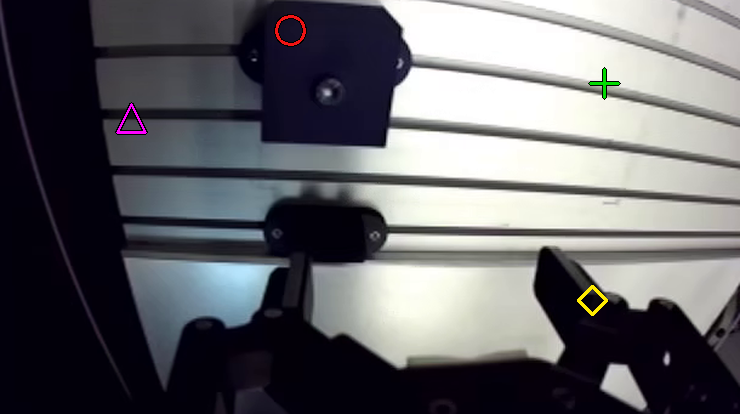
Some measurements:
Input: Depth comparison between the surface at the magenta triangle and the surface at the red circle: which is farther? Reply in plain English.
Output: Farther: the surface at the magenta triangle
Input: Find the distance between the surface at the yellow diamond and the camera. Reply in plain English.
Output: It's about 13.2cm away.
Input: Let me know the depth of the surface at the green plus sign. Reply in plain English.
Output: Roughly 34.4cm from the viewpoint.
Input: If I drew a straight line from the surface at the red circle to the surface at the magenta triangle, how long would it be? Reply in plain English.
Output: ~16.5cm
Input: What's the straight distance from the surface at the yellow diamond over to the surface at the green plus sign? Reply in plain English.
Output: approx 28.1cm
